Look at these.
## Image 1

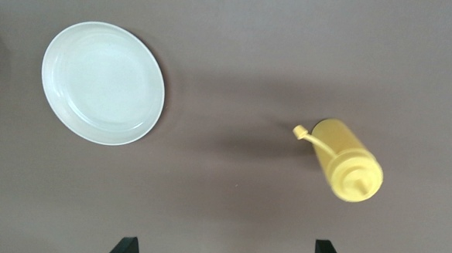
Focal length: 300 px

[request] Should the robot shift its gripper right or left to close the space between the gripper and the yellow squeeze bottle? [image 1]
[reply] Right
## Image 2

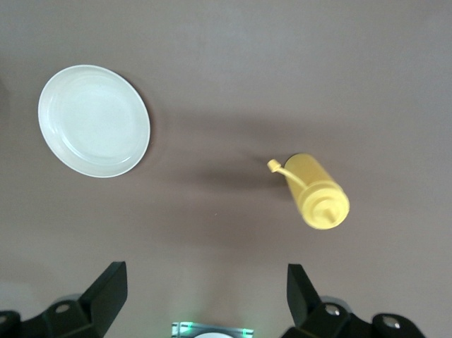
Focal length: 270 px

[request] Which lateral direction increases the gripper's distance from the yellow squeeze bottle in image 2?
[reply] Left
